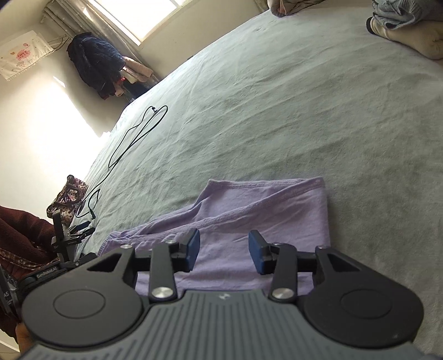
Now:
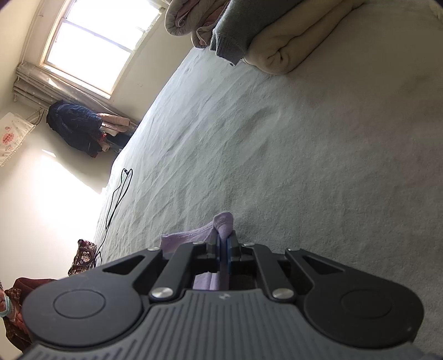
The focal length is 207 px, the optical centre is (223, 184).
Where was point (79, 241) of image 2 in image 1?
[69, 176]
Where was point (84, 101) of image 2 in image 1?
[113, 40]
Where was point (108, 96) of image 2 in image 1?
[139, 42]
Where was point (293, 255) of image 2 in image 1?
on the gripper
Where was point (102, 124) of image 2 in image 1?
[124, 67]
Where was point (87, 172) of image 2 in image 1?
[92, 112]
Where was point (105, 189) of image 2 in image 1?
[107, 132]
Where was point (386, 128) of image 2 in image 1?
out of view
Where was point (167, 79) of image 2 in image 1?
[204, 43]
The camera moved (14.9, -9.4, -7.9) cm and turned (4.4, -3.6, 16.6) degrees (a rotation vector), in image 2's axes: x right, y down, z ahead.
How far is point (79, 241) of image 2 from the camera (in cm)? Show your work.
In image 1: (69, 176)
Lens distortion: too large to triangulate
Depth by eye ≈ 103.9 cm
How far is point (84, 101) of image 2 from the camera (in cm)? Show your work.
In image 1: (113, 40)
Lens distortion: too large to triangulate
Depth by eye ≈ 208.4 cm
